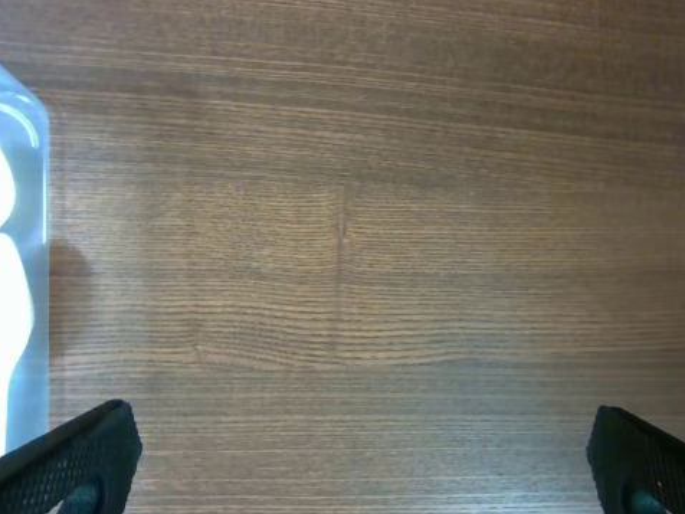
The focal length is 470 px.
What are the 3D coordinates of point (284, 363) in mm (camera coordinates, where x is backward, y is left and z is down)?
(-254, 31, 57)

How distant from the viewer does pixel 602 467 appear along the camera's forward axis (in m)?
0.09

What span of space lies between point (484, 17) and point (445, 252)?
150 mm

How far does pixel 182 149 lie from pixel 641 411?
31.1 centimetres

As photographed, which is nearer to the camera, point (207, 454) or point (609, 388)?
point (207, 454)

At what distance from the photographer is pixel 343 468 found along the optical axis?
0.25 metres

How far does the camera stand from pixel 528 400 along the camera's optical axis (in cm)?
26.8

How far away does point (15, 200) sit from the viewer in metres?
0.23

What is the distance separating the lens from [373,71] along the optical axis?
0.27 m

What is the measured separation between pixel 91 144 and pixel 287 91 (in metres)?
0.11

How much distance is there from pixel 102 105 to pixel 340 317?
170 mm

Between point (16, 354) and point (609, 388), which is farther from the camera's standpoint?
point (609, 388)

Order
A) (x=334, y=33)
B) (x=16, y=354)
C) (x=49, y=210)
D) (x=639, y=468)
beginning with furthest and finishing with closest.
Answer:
(x=334, y=33) > (x=49, y=210) > (x=16, y=354) > (x=639, y=468)

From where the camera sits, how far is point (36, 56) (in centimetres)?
25.0

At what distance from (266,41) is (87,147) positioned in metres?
0.11

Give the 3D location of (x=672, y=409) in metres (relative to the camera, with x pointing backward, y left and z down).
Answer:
(-0.279, -0.205, 0.095)

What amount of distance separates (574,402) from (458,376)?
0.246ft

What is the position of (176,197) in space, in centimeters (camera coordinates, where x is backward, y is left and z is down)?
(-25.4, 8.9, -3.2)

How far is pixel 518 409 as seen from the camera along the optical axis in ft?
0.88

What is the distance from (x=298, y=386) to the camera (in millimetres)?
254

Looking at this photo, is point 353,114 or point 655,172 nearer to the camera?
point 353,114

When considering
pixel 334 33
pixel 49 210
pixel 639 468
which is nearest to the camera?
pixel 639 468

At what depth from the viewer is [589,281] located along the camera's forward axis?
279 mm
